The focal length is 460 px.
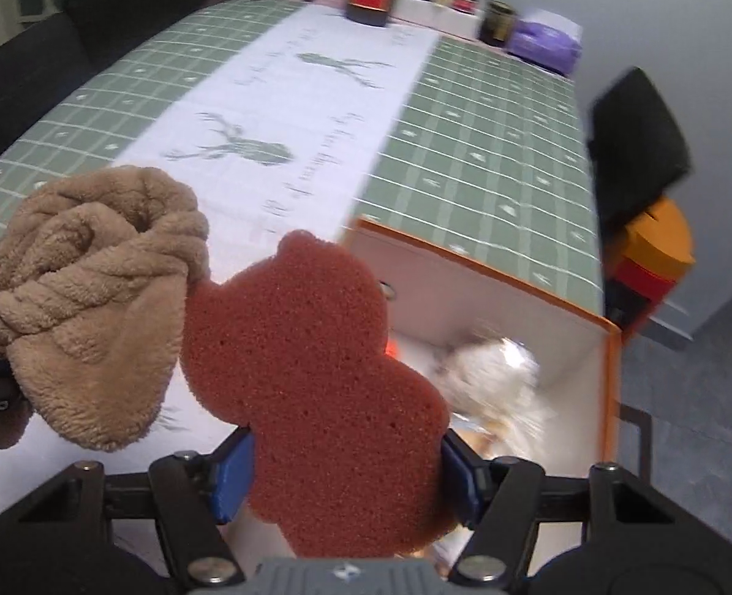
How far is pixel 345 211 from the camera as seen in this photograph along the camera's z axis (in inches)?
19.25

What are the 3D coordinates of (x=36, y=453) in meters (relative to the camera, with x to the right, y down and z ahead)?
(-0.265, 0.121, 0.284)

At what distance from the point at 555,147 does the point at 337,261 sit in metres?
0.639

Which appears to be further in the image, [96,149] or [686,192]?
[686,192]

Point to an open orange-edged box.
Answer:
(558, 307)

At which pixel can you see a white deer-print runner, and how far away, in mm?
(293, 116), 580 mm

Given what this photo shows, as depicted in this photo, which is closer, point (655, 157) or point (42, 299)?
point (42, 299)

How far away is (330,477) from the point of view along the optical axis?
0.127 m

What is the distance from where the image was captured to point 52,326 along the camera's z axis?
0.125 m

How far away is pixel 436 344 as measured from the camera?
40.1 centimetres

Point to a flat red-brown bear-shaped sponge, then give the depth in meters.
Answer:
[313, 386], 0.135 meters

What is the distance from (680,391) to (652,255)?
0.832 metres

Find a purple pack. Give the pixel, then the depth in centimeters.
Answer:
(545,37), 81.6 centimeters

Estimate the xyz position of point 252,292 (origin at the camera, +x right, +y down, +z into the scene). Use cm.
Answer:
(-3.6, -0.2, 14.4)

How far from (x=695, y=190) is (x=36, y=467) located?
146.4cm

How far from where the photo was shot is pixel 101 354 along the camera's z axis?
0.409ft

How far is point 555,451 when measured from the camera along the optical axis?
0.331m

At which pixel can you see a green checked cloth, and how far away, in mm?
(484, 130), 643 mm

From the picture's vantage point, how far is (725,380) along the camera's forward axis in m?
1.435

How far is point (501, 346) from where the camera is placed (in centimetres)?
34.2

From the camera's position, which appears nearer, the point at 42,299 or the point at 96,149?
the point at 42,299

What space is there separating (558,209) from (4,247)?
0.587 metres
